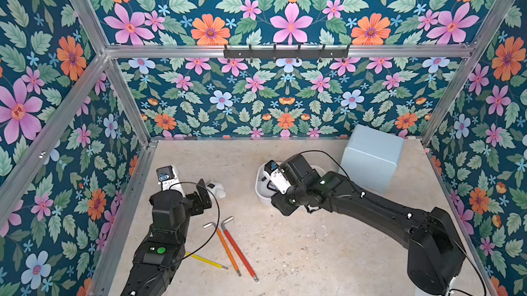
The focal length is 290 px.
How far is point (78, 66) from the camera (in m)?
0.852
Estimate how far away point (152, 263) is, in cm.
54.7
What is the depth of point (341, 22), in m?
0.893
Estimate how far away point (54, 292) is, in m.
0.766
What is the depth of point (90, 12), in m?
0.855
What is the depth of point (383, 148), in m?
0.987
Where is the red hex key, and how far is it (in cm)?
(223, 224), 97.7 cm
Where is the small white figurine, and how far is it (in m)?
(218, 191), 1.018 m
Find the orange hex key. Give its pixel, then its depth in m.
(226, 247), 0.927 m
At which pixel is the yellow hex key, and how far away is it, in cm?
(207, 262), 89.8 cm
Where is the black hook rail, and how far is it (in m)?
(251, 54), 0.940 m
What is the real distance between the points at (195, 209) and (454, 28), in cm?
94.5
